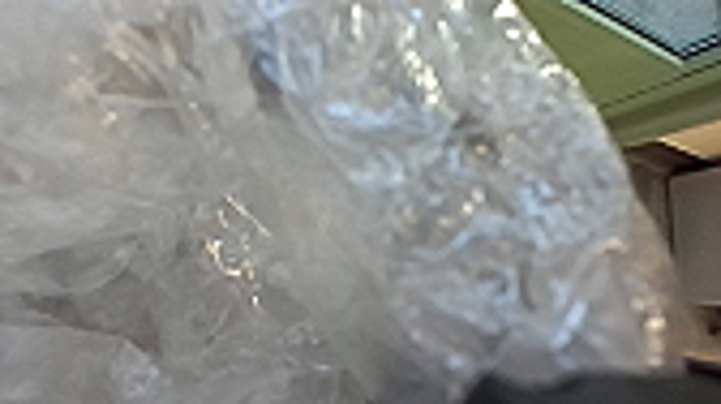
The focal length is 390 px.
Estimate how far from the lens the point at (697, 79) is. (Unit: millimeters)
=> About 975 millimeters
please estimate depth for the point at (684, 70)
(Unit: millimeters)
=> About 958 millimeters
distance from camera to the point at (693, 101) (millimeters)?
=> About 988 millimeters
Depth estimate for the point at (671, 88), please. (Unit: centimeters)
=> About 100.9 centimeters
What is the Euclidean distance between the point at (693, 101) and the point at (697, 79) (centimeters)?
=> About 5.2 centimeters
